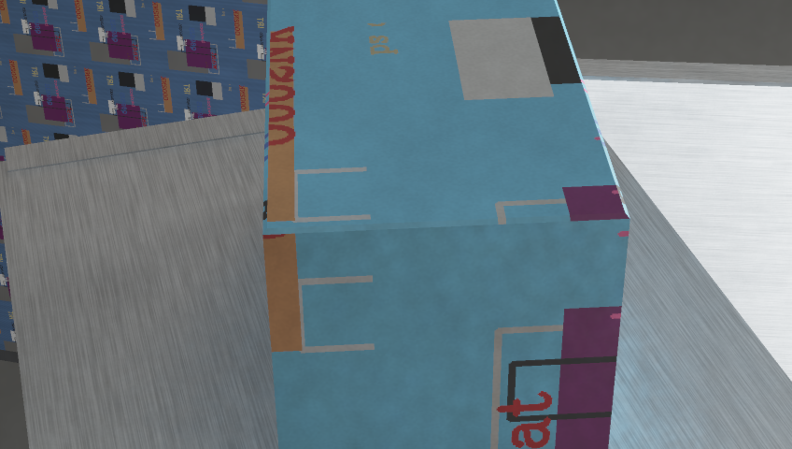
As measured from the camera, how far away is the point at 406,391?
0.939ft

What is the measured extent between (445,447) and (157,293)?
0.459ft

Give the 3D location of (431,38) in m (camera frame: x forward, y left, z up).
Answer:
(0.322, -0.008, 0.040)

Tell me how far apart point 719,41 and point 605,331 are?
159.3 cm

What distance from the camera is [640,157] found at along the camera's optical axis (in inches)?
20.62

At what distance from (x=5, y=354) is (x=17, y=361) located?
0.010 metres

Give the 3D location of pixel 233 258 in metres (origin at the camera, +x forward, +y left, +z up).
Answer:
(0.423, 0.046, -0.010)

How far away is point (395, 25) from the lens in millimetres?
327

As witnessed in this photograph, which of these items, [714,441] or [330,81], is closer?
[330,81]

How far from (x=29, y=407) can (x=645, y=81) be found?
9.48 inches

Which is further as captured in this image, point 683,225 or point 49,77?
point 49,77

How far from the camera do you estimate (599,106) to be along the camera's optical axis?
1.685 ft

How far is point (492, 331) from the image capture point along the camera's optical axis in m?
0.279

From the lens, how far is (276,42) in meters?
0.321

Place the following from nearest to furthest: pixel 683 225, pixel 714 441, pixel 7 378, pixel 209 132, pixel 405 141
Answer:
pixel 405 141, pixel 714 441, pixel 209 132, pixel 683 225, pixel 7 378

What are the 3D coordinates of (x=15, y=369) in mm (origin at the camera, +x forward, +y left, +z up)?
(1321, 337, -129)

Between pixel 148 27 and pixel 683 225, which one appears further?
pixel 148 27

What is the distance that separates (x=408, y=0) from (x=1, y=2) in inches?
25.67

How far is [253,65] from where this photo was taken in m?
0.915

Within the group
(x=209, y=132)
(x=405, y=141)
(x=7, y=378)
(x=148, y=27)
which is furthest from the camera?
(x=7, y=378)

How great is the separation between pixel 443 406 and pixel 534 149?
0.173ft

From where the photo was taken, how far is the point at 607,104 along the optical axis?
1.683 ft

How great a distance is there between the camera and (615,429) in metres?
0.363
